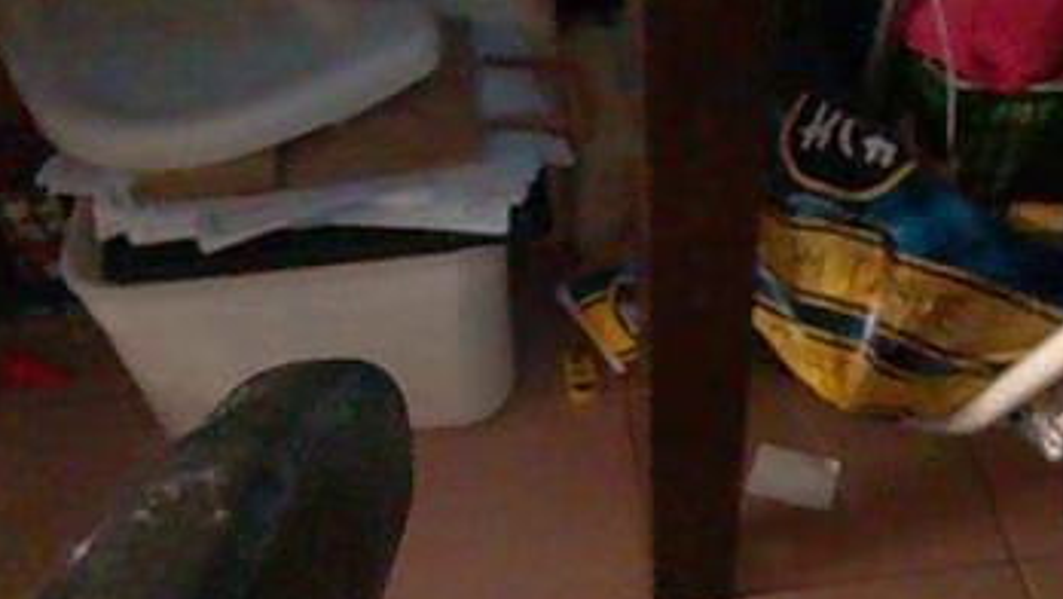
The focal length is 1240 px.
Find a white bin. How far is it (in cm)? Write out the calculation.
Location: (426, 319)
Endpoints: (97, 319), (511, 352)
Size in pixels = √((511 − 97)² + (352 − 319)²) = 415 px
Real size ≈ 30.2 cm
Distance from the camera = focal length × real size ÷ size in pixels = 1240 × 30.2 ÷ 415 = 90.2 cm
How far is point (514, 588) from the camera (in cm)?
92.4
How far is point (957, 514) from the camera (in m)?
0.96
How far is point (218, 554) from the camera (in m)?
0.07
